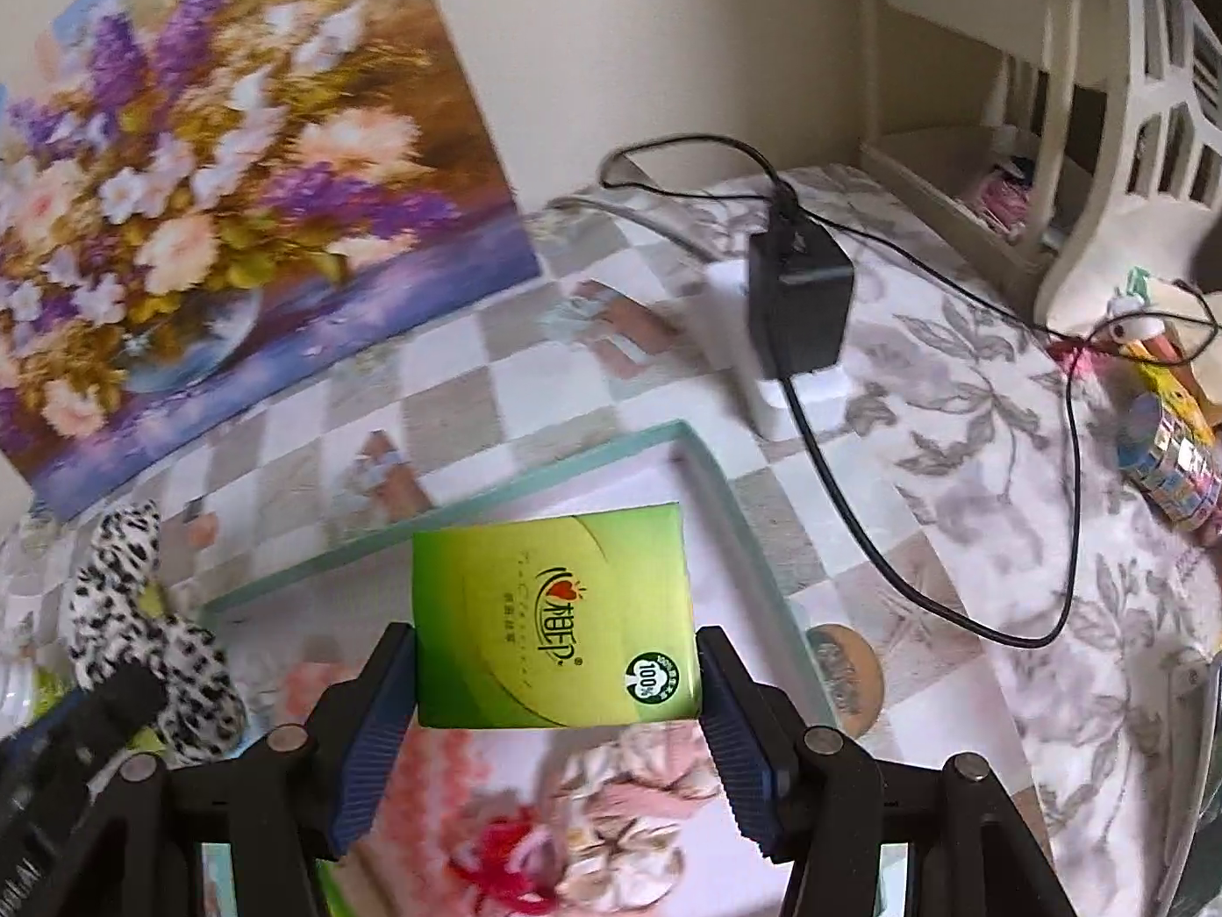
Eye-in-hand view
Prompt: How much jaw opening does the green tissue pack at [553, 619] require?
A. 5.9 cm B. 3.0 cm C. 0.7 cm D. 1.5 cm
Response: A

Prompt: Of the flower painting at [189, 207] and the black adapter at [798, 304], which sits deeper in the scene?
A. the black adapter B. the flower painting
Response: B

